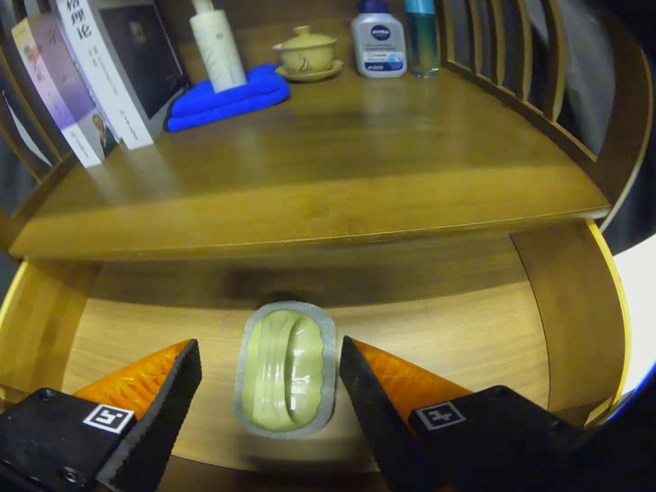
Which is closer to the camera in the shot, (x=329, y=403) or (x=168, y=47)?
(x=329, y=403)

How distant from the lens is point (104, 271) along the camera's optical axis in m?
0.286

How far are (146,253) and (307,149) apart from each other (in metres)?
0.141

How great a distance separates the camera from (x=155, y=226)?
167mm

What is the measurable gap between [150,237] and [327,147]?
14.5cm

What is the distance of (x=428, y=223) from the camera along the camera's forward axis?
150 mm

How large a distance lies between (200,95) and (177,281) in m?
0.240

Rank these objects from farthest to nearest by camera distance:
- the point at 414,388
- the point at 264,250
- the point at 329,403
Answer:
the point at 329,403
the point at 264,250
the point at 414,388

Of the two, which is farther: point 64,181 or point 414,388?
point 64,181

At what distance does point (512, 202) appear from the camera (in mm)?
155

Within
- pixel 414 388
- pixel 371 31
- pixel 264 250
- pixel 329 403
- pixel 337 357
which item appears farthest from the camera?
pixel 371 31

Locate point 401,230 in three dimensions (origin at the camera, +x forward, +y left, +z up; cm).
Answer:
(14.9, -3.9, 0.9)

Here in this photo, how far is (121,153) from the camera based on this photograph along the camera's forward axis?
249mm

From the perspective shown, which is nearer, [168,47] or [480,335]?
[480,335]

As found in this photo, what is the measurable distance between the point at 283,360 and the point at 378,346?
3.21 inches

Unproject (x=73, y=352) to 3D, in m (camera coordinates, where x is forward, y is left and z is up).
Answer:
(0.217, 0.278, -0.150)

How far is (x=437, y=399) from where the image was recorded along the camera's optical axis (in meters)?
0.089

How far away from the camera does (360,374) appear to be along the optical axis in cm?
12.1

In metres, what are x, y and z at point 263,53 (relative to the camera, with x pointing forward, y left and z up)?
(0.327, 0.077, 0.316)

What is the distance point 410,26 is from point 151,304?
473 mm

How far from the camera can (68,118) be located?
186 millimetres

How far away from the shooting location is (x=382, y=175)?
0.179 meters

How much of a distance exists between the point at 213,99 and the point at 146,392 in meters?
0.297
